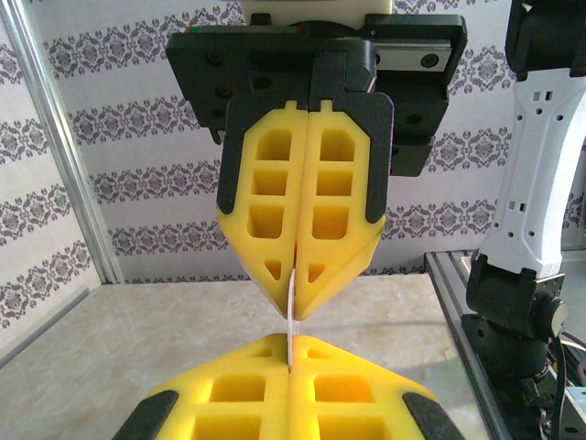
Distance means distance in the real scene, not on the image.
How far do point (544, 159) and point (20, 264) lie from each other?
821mm

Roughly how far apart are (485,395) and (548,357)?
10.2 cm

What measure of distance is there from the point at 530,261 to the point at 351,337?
0.875 feet

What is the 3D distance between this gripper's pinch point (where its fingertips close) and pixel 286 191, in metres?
0.05

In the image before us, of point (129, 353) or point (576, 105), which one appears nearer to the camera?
point (576, 105)

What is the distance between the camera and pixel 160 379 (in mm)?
507

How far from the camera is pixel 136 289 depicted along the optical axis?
0.77 metres

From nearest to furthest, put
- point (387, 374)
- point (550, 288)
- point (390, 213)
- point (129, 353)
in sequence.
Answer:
point (387, 374) → point (550, 288) → point (129, 353) → point (390, 213)

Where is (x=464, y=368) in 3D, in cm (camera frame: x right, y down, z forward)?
(22.4, 18.3, 44.9)

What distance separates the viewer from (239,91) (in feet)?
0.44

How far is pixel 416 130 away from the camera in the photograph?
14.8 cm

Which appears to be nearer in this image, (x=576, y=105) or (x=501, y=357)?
(x=576, y=105)

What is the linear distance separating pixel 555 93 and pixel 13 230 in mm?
827

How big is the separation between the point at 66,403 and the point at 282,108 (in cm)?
55.7

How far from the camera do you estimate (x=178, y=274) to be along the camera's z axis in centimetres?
85.6

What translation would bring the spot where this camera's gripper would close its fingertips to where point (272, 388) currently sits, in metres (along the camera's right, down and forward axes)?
(-0.003, -0.004, -0.028)

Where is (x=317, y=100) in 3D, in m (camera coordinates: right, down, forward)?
(0.009, -0.038, 0.111)

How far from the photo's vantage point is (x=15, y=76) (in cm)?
67.8

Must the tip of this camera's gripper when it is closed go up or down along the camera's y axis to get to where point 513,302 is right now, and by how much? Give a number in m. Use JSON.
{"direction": "down", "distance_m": 0.048}

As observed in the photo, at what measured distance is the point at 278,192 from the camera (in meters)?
0.12

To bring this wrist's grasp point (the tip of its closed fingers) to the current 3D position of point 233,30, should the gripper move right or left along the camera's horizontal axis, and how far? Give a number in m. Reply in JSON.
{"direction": "left", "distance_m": 0.019}

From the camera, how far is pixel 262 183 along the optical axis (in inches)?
4.50

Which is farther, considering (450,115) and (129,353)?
(450,115)

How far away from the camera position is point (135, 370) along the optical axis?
0.53 meters

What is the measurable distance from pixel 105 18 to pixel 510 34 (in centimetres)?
66.4

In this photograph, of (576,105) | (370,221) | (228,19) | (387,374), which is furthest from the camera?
(228,19)

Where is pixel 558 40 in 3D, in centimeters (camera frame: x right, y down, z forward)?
(23.7, -15.9, 31.2)
